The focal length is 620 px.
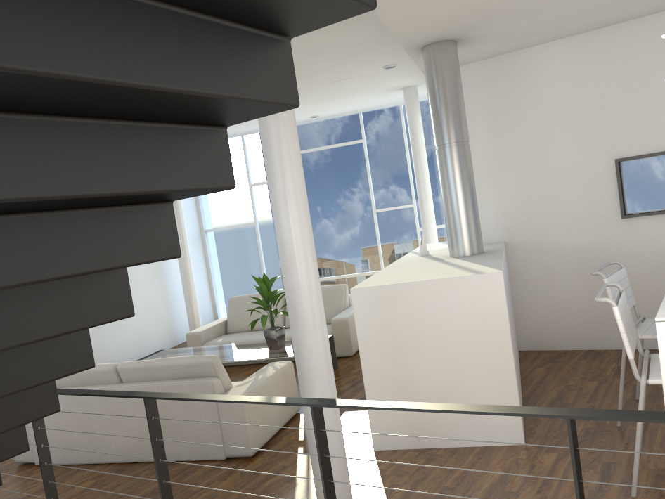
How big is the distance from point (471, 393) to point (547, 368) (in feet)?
4.53

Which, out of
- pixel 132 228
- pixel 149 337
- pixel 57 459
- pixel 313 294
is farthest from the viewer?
pixel 149 337

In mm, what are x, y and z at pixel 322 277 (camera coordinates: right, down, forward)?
(-129, 351, 7858)

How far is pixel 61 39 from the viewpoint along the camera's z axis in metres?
1.00

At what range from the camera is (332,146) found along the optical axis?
764 cm

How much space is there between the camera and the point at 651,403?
3.26m

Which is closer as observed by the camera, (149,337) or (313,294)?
(313,294)

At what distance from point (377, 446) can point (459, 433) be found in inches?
16.8

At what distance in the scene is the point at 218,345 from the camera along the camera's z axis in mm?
5268

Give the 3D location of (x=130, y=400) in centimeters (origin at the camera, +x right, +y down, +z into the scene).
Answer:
(-113, 85, 348)

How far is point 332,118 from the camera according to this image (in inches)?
301

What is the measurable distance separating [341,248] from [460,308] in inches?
189

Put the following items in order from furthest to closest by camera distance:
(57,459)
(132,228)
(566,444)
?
(57,459) → (566,444) → (132,228)

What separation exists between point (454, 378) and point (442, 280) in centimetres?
49

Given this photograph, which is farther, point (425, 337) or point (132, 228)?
point (425, 337)

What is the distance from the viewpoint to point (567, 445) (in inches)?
114

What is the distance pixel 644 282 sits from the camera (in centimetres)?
422

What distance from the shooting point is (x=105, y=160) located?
4.40ft

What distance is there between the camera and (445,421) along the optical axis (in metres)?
3.06

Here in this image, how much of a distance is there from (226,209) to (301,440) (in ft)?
16.6

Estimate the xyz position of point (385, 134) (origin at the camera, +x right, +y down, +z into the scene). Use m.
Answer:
(0.63, -1.37, 7.48)

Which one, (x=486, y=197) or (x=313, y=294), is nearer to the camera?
(x=313, y=294)

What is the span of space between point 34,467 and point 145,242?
2.71 meters
